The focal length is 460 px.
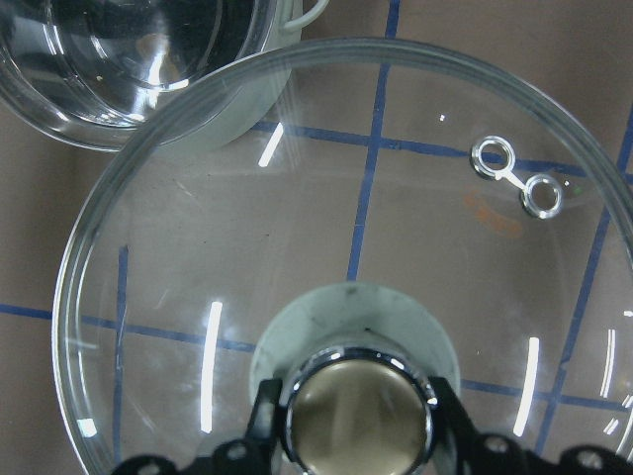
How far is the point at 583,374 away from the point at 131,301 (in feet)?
1.53

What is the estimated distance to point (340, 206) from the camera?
0.46m

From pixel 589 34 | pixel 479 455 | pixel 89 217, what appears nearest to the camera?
pixel 479 455

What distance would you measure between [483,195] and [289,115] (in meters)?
0.20

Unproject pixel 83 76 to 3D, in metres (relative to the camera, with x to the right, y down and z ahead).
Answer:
(-0.203, -0.139, 0.397)

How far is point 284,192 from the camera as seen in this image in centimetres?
45.6

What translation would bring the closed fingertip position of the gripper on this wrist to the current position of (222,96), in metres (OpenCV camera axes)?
(-0.049, -0.112, 0.018)

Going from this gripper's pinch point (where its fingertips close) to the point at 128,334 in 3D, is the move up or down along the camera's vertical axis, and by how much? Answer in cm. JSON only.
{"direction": "down", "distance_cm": 3.7}

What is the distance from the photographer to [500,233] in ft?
1.50

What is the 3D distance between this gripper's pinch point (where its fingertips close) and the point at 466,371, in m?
0.37

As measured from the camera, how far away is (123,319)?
0.45 metres

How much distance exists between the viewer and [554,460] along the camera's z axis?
500 mm

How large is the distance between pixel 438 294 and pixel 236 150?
24.8cm

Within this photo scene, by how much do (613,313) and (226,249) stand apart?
1.287 feet

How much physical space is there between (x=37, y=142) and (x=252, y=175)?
0.767 ft

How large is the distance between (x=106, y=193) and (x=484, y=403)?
451 millimetres

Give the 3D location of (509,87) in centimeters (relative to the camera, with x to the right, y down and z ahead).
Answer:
(7.2, -5.6, 17.3)

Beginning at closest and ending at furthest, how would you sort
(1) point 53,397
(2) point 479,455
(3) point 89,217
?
(2) point 479,455, (3) point 89,217, (1) point 53,397

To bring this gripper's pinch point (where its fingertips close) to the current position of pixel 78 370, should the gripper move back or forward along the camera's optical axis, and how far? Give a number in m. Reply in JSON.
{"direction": "forward", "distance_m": 0.029}

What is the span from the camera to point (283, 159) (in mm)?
446

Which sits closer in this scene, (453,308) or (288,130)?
(288,130)

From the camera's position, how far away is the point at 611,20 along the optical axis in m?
0.41

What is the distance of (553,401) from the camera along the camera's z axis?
1.600 ft

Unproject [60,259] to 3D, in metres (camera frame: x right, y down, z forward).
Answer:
(-0.279, 0.024, 0.497)

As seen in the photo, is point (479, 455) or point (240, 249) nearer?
point (479, 455)

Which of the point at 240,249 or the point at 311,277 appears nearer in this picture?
the point at 240,249

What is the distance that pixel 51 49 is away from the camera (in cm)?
37.3
